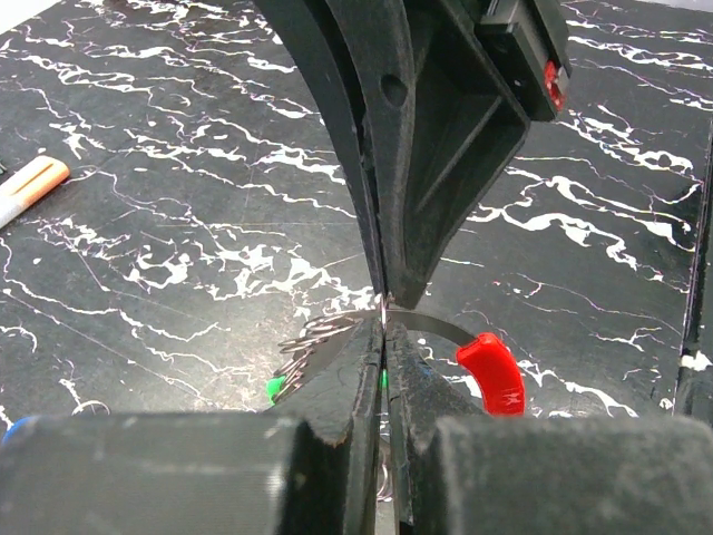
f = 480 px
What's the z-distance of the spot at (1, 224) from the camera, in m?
That's 0.37 metres.

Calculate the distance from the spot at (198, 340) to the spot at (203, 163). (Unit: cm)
Somewhere around 16 centimetres.

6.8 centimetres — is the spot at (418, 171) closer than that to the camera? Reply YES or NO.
NO

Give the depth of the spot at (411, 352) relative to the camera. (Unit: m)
0.11 metres, roughly.

